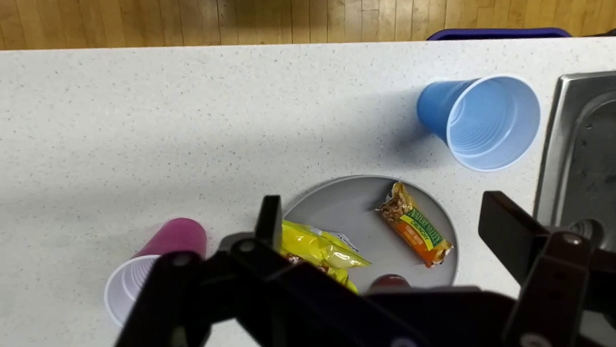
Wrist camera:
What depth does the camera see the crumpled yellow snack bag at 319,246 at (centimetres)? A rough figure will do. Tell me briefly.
42 centimetres or so.
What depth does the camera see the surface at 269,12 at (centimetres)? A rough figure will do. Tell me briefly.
118 centimetres or so.
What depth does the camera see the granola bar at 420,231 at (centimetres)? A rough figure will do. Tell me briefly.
46 centimetres or so.
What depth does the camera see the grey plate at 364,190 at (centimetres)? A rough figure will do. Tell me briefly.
46 centimetres or so.
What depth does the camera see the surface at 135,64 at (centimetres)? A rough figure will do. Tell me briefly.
39 centimetres or so.
